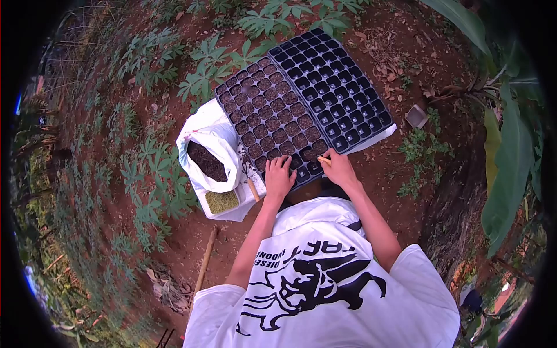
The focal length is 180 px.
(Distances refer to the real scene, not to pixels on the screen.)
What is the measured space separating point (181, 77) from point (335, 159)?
176.2cm

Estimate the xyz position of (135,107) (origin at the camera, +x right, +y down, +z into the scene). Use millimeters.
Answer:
(-1763, -853, 1462)

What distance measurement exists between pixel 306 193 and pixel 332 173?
922 mm

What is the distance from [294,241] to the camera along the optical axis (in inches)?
14.43

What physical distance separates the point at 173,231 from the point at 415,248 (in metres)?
1.965

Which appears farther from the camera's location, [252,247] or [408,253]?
[252,247]

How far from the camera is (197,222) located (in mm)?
1588

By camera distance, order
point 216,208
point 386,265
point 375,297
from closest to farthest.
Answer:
1. point 375,297
2. point 386,265
3. point 216,208

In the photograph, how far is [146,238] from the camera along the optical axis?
1187 millimetres

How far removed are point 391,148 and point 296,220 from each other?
119.8cm

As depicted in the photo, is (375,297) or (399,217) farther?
(399,217)

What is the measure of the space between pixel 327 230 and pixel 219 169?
0.429 meters

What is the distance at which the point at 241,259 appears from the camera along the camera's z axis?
0.402 meters

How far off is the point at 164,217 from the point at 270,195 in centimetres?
148.7

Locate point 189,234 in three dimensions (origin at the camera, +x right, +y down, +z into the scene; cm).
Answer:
(-96.9, 57.9, 160.2)

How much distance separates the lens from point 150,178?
1562 millimetres

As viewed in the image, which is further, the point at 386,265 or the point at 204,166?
the point at 204,166

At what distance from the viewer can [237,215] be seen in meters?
0.817

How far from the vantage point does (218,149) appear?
55.9cm

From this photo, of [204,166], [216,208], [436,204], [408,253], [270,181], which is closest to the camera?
[408,253]

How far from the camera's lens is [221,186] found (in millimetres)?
581

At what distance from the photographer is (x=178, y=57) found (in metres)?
1.326

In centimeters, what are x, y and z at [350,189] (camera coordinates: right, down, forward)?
(17.3, 2.7, 43.1)
